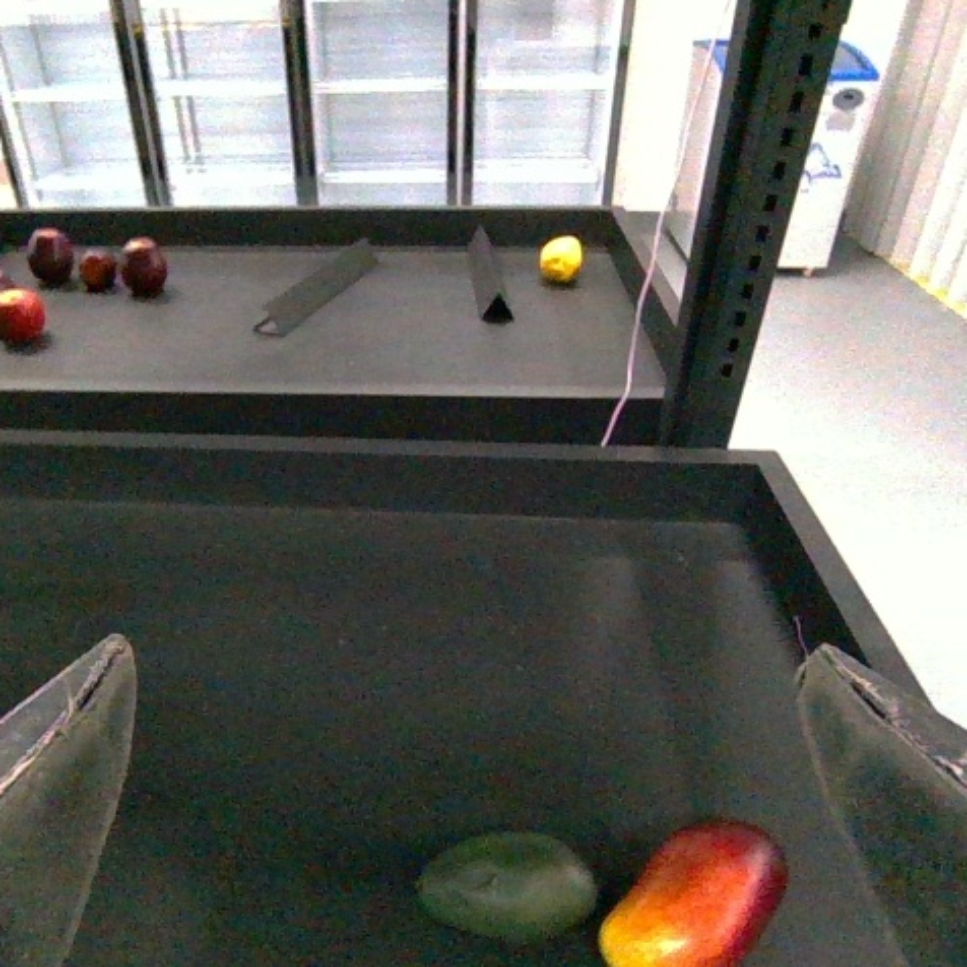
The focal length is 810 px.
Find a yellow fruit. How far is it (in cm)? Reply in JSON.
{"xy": [559, 256], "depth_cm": 135.3}
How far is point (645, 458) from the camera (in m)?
0.79
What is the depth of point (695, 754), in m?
0.58
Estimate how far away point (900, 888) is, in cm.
8.4
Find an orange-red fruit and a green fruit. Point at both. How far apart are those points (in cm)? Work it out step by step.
Orange-red fruit: pixel (705, 896), depth ≈ 44.7 cm
Green fruit: pixel (514, 886), depth ≈ 45.8 cm
Offset across the image ≈ 10.5 cm
Depth offset = 45.8 − 44.7 = 1.1 cm
Straight-line distance = √(offset across the image² + depth offset²) = √(10.5² + 1.1²) = 10.6 cm
